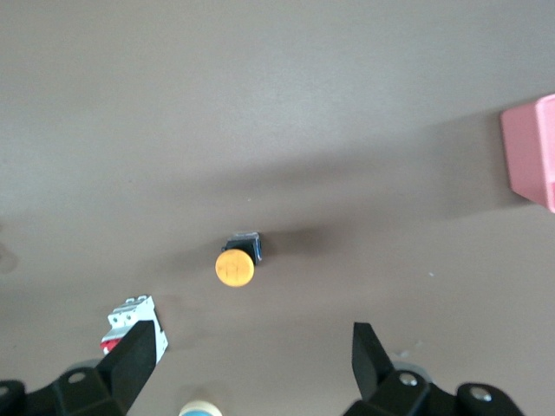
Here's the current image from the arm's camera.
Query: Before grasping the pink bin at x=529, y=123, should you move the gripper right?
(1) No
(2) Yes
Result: (2) Yes
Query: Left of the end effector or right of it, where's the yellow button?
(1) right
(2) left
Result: (2) left
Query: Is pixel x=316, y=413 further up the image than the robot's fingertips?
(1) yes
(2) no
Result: (2) no
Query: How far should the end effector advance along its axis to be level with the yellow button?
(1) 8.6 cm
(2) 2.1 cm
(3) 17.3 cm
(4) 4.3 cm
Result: (3) 17.3 cm
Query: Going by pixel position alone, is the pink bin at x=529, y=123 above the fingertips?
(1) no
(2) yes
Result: (2) yes
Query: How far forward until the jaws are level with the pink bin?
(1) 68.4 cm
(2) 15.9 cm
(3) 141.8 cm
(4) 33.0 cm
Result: (2) 15.9 cm
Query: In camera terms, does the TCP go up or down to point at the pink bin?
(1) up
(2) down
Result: (1) up
